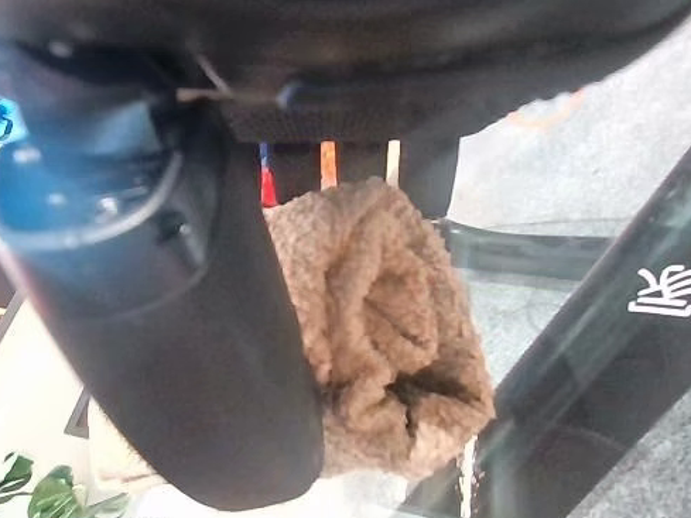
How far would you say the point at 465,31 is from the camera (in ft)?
0.161

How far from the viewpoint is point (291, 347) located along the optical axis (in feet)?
0.260

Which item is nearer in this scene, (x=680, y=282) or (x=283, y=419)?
(x=283, y=419)

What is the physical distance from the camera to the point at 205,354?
0.068 m

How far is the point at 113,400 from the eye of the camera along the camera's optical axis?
7.0 centimetres

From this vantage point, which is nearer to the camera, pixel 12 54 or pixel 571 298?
pixel 12 54

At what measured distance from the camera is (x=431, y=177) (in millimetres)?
105

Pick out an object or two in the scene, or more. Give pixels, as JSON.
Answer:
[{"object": "cloth", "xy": [370, 322]}]

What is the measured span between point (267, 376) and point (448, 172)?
6.5 cm

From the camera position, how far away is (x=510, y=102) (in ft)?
0.198

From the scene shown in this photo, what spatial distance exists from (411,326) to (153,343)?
0.160ft

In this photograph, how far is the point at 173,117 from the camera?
2.16 inches

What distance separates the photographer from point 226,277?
64 mm

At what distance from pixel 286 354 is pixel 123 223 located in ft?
0.123

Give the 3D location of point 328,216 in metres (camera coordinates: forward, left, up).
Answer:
(0.089, 0.004, 0.009)

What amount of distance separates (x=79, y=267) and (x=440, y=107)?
5.3 centimetres

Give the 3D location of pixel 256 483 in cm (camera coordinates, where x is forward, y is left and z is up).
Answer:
(8.9, 1.9, -4.7)

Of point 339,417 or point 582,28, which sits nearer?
point 582,28
